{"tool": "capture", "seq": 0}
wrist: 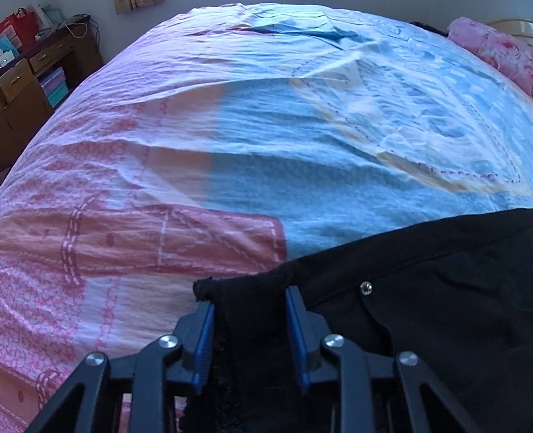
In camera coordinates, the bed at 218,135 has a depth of 178 mm.
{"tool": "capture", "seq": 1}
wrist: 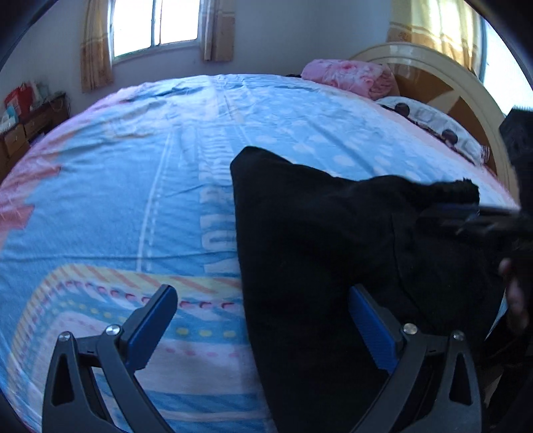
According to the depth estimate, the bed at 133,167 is 216 mm from the camera.
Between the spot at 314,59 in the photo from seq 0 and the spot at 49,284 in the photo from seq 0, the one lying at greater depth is the spot at 314,59 in the photo from seq 0.
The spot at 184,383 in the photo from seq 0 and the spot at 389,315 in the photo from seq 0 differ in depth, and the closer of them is the spot at 184,383 in the photo from seq 0.
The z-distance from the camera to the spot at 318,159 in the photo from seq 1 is 248 mm.
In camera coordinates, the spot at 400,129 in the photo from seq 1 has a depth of 503 mm.
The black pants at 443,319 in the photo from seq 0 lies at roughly 107 mm from the camera.
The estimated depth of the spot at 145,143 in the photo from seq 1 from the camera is 263 mm.
